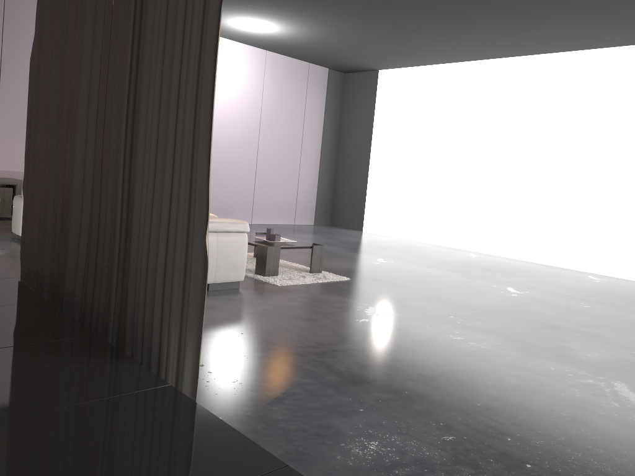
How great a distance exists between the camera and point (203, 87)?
1716 millimetres

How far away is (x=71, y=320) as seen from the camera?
6.81 ft

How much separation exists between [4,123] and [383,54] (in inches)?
218

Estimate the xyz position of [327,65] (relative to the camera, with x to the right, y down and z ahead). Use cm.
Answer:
(18, -269, 1016)

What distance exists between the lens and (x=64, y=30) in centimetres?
272

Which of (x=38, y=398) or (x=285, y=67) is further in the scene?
(x=285, y=67)

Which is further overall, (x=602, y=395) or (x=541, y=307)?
(x=541, y=307)

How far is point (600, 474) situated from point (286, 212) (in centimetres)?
839

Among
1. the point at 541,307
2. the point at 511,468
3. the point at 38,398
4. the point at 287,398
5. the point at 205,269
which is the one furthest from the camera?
the point at 541,307

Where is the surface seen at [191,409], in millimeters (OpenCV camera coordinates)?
(-325, 513, 1415)

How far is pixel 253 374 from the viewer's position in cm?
252

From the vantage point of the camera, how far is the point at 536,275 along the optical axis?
21.7 ft

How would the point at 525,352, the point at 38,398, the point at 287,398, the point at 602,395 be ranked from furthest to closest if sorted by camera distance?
the point at 525,352, the point at 602,395, the point at 287,398, the point at 38,398

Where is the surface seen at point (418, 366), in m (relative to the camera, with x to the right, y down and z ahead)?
(0.52, 0.81, 2.85)

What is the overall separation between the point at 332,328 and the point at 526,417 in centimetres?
135

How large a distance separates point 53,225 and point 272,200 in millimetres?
7130

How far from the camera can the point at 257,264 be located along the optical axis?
16.1 ft

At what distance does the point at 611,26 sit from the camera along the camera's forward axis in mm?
6423

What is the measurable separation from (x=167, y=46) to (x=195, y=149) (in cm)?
42

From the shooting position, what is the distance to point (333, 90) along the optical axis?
10.6 metres

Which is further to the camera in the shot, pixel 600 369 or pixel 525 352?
pixel 525 352

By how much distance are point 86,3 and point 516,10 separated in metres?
5.10

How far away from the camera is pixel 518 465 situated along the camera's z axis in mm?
1906
